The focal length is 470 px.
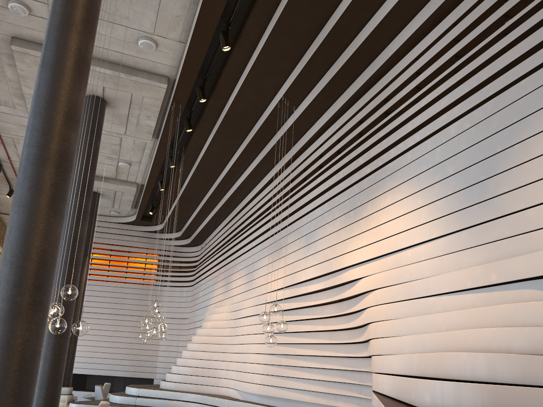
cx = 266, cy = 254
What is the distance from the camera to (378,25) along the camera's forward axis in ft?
17.2

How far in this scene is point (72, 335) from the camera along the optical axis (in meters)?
12.2

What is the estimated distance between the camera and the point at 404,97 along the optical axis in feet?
17.5

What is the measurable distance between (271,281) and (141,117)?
3.95 meters

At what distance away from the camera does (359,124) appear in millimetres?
6241

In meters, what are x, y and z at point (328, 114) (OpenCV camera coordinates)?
(0.93, -2.08, 6.96)

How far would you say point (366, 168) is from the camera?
18.8 feet

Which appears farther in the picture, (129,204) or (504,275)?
(129,204)

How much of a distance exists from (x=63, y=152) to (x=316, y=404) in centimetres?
550

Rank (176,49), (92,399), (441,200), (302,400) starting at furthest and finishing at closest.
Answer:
(92,399) > (302,400) > (176,49) > (441,200)

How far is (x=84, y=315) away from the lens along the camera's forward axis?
1541 cm

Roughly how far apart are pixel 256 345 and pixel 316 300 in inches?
90.8

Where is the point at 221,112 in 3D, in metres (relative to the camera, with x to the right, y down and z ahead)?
(-0.80, -2.54, 8.34)

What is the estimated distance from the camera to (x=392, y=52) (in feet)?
17.7

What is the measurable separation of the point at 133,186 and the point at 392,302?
9444mm

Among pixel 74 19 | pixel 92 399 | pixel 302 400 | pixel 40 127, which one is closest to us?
pixel 40 127

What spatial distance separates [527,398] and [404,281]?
2201 mm

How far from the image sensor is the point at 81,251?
7702 millimetres

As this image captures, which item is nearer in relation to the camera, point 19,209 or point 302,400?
point 19,209

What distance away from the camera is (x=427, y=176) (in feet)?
15.0

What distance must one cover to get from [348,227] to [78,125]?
135 inches

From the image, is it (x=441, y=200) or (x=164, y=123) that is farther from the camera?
(x=164, y=123)

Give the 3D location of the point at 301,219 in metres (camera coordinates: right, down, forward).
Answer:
(0.56, -0.55, 7.44)
